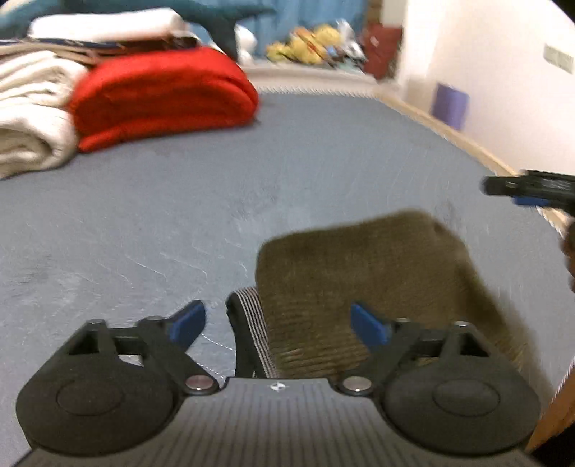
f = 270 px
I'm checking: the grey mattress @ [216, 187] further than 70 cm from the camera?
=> No.
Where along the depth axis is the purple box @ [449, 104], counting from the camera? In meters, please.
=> 1.009
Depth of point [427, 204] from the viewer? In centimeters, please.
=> 40.9
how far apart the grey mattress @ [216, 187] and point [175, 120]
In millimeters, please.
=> 304
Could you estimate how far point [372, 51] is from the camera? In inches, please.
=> 46.1
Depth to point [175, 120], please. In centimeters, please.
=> 55.3
